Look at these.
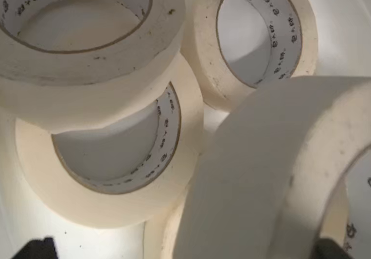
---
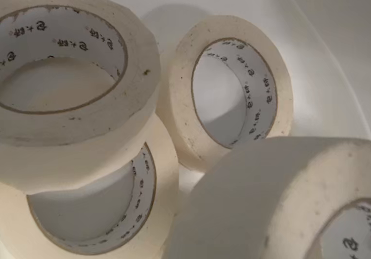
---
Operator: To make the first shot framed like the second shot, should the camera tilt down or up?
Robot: Up
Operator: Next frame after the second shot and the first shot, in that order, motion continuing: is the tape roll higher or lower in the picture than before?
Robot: Higher
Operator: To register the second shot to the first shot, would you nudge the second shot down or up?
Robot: Up
